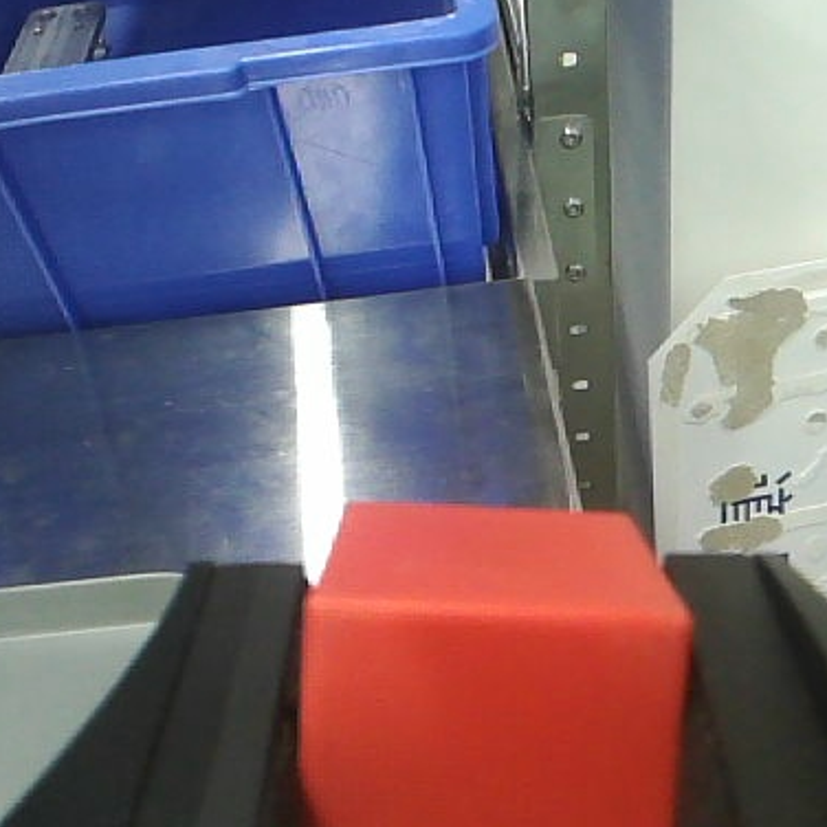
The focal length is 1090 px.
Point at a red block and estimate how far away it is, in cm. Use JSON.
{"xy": [493, 671], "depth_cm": 8.7}
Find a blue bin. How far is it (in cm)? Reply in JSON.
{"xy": [278, 141], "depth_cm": 51.5}
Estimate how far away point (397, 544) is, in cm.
10.0
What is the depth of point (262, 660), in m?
0.099
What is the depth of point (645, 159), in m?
0.807
